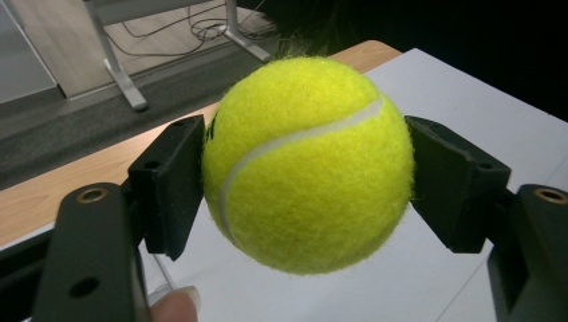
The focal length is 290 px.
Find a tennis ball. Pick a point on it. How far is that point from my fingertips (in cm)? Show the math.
Where the fingertips would meet: pixel (296, 148), depth ~ 10.8 cm
Tennis ball: pixel (308, 164), depth ~ 7.7 cm
Forward = object depth - fingertip depth = 7.7 - 10.8 = -3.1 cm
Right of the fingertips ~ 0.2 cm
Down from the fingertips ~ 0.5 cm
Total distance = sqrt(forward**2 + right**2 + down**2) = sqrt((-3.1)**2 + 0.2**2 + 0.5**2) = 3.1 cm
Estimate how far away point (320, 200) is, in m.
0.08
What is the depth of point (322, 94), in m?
0.08
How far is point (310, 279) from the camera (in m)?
0.27
